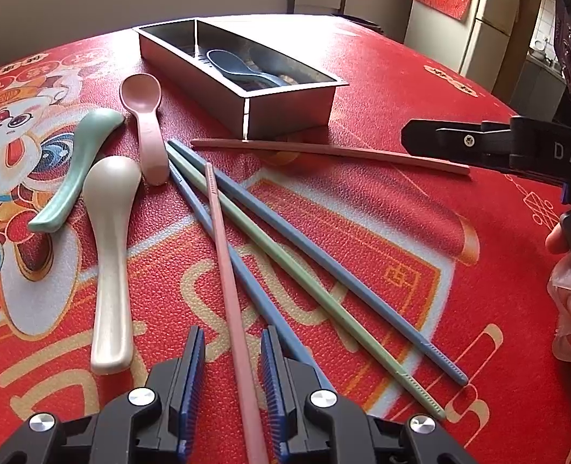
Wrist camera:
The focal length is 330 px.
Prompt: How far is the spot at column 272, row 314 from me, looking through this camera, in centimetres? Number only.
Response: 13.6

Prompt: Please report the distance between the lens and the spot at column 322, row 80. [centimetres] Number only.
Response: 25.3

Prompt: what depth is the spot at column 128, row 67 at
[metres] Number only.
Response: 0.334

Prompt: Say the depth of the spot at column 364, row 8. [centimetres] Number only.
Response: 155.7

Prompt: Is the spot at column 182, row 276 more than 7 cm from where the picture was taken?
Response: yes

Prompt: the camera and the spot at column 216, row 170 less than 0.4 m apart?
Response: yes

